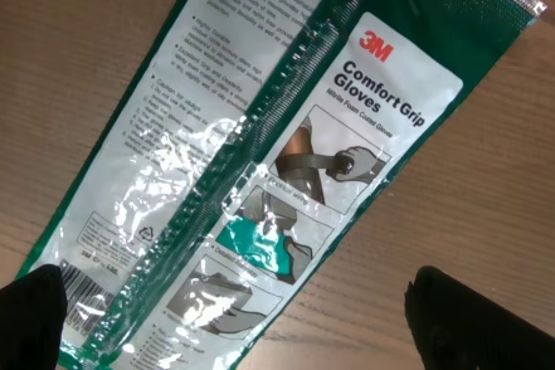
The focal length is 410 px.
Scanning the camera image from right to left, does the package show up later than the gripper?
no
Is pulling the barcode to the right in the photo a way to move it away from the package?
no
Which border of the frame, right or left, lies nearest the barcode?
left
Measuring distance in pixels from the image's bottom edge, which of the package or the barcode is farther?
the package
